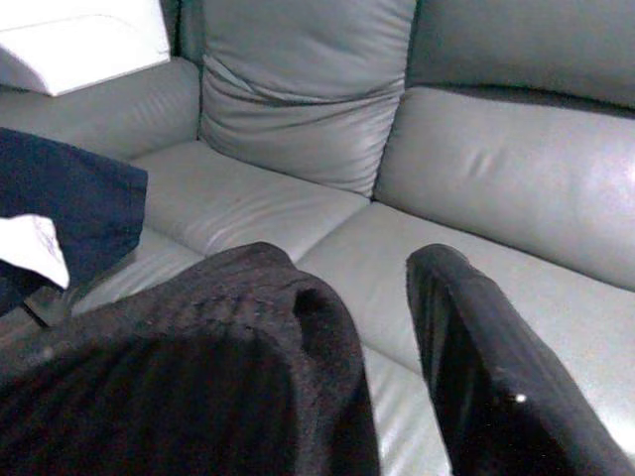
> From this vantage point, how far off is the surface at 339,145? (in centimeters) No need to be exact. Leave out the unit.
76
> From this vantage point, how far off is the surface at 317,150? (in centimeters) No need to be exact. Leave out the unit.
77
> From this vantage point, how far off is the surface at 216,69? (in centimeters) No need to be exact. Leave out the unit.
82
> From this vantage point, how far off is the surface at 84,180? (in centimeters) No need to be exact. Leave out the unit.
43
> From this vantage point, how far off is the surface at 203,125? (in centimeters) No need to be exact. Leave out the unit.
89
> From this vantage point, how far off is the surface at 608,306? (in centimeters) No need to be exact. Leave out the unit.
53
